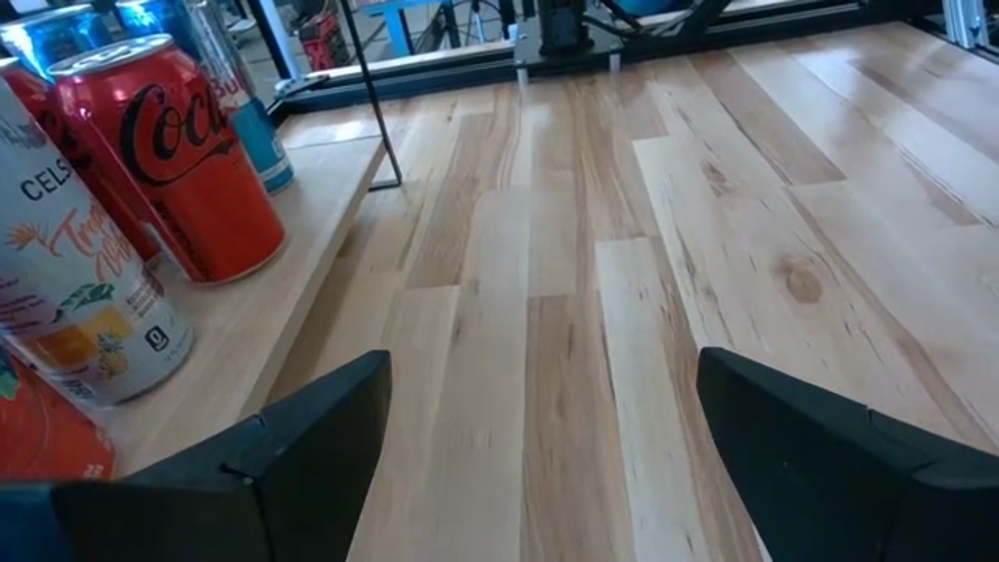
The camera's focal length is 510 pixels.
Along the direction of approach, how far does the blue-tabbed can at <64, 32> lie ahead of the tips (millimeters)? A rough figure will do.

The gripper's remaining advance to be level with the blue-tabbed can at <64, 32> is 230 mm.

Along the direction of approach, how far does the red can at <136, 100> lie ahead of the tips (millimeters)? A rough figure will do.

The gripper's remaining advance to be level with the red can at <136, 100> is 143 mm.

To get my fingers lined up with the red can at <136, 100>, which way and how far do I move sideways (millimeters)? A rough figure will do.

Taken left-right from the claw, the red can at <136, 100> is located 176 mm left.

What is the vertical displacement of the red can at <136, 100> from the gripper axis in the gripper's frame (millimeters)? A rough figure will do.

On the wrist cam picture, the red can at <136, 100> is away from where the fingers aim, vertically, by 57 mm up.

up or down in the cam view to aim at the blue-tabbed can at <64, 32>

Pointing the TCP at the blue-tabbed can at <64, 32> means moving it in the image up.

